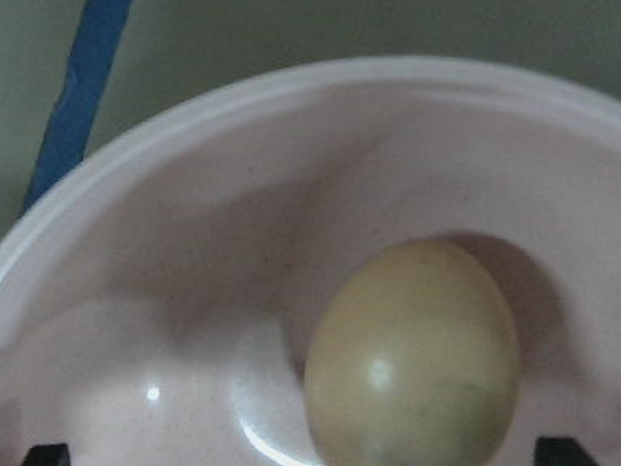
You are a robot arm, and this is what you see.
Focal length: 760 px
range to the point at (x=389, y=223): 168 mm
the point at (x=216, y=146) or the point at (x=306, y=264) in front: the point at (x=216, y=146)
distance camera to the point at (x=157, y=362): 169 mm
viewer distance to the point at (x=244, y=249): 167 mm
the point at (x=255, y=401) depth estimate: 180 mm
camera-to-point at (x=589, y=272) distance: 160 mm
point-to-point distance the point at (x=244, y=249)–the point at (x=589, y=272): 71 mm
